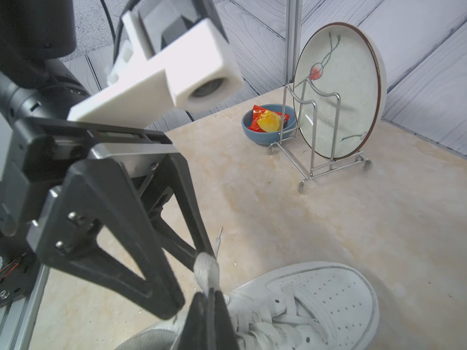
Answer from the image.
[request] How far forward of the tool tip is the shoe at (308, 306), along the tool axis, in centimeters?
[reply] The shoe at (308, 306) is 5.5 centimeters ahead.
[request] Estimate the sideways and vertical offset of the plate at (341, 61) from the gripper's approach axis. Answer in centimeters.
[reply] In gripper coordinates, pointing the fingers straight at the plate at (341, 61) calls for a shift of 17.6 centimeters to the right and 9.7 centimeters up.
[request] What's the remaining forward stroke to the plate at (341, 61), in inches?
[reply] Estimated 9.8 inches.
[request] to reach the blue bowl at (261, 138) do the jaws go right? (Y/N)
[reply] Y
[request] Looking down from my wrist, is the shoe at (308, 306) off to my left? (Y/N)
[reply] N
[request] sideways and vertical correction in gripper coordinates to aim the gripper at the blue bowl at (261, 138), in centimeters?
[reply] Move the gripper 10.7 centimeters to the right and 3.1 centimeters down.
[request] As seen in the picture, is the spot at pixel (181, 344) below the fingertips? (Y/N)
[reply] Y.
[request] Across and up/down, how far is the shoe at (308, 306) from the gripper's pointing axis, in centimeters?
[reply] In the end effector's frame, pointing the fingers straight at the shoe at (308, 306) calls for a shift of 8.9 centimeters to the right and 8.9 centimeters down.
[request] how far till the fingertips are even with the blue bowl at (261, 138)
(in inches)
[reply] Something like 13.7 inches.
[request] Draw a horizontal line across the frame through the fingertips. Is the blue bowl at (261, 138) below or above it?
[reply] In the frame, the blue bowl at (261, 138) is above the fingertips.
